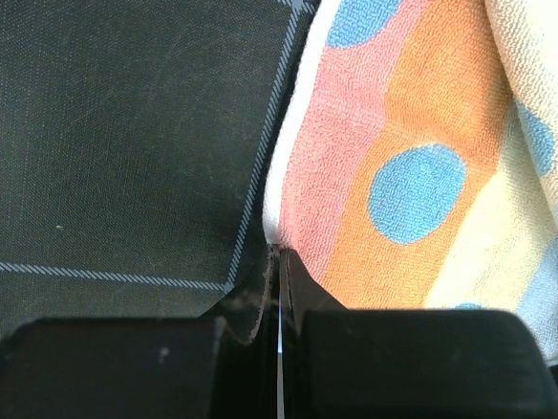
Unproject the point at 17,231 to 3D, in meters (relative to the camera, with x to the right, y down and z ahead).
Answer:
(-0.086, 0.007, 0.125)

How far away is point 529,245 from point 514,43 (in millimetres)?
101

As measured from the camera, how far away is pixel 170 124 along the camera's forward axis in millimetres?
127

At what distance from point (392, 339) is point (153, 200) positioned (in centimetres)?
11.5

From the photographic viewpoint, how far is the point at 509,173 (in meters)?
0.17

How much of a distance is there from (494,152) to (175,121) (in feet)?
0.45

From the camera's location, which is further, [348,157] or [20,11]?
[348,157]

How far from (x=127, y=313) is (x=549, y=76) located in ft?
0.60

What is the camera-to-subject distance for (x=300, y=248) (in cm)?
15.5

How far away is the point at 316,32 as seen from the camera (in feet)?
0.42

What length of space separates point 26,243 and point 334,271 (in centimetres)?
11.6

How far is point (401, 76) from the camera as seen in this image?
0.14 m

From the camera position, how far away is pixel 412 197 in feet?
0.53

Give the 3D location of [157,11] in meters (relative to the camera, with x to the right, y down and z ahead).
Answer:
(-0.038, -0.061, 0.117)

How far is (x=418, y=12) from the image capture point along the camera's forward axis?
0.446 feet

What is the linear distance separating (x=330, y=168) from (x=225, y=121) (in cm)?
4.4

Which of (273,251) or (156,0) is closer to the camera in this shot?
(156,0)

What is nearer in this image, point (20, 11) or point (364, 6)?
point (20, 11)

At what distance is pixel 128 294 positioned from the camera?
0.14 meters

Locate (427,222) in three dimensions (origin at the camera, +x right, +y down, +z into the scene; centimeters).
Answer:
(6.7, 0.6, 16.7)

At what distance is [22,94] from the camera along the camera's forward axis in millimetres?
114
